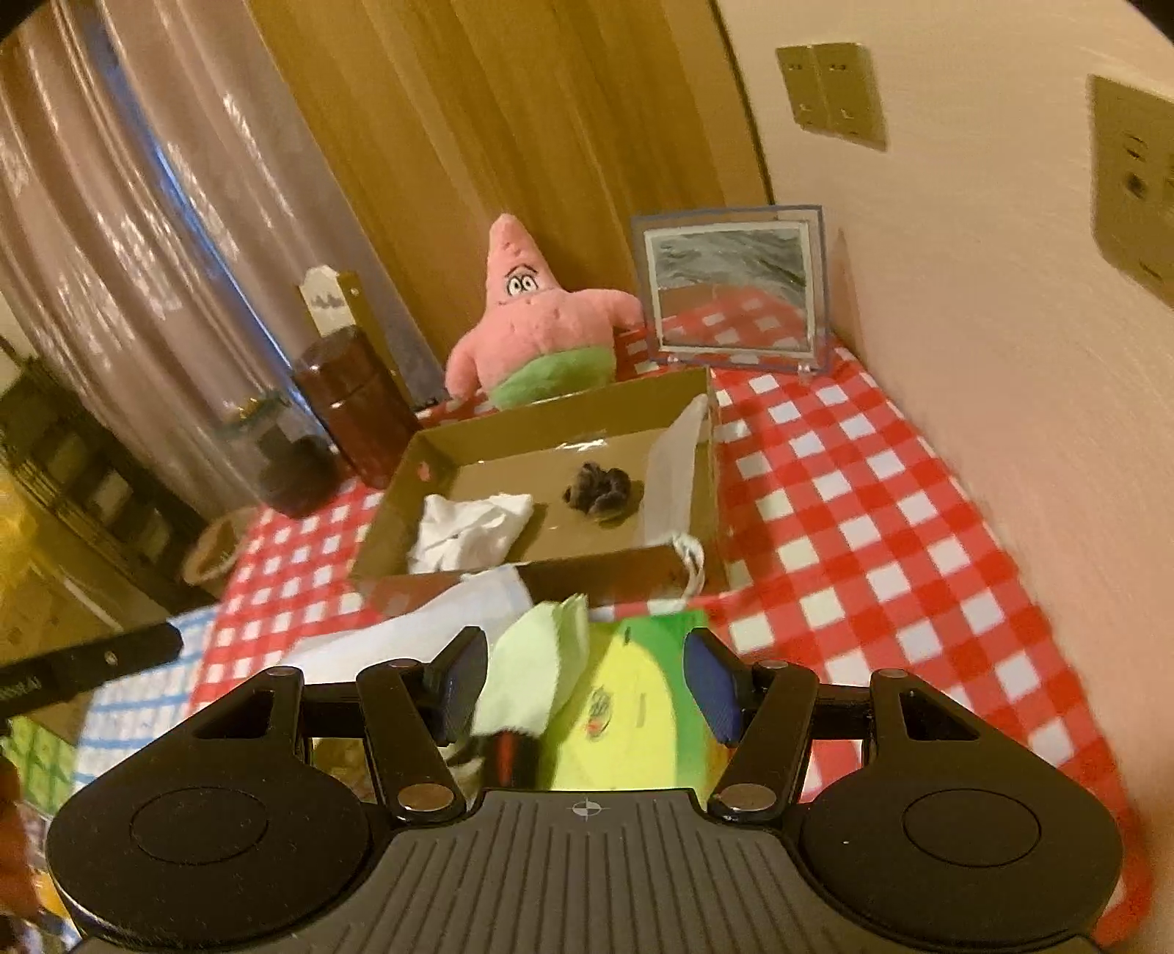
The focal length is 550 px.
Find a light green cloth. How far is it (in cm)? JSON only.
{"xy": [540, 657], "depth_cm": 29.0}
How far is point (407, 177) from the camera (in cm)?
55.8
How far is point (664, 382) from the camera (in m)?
0.52
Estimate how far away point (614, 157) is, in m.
0.56
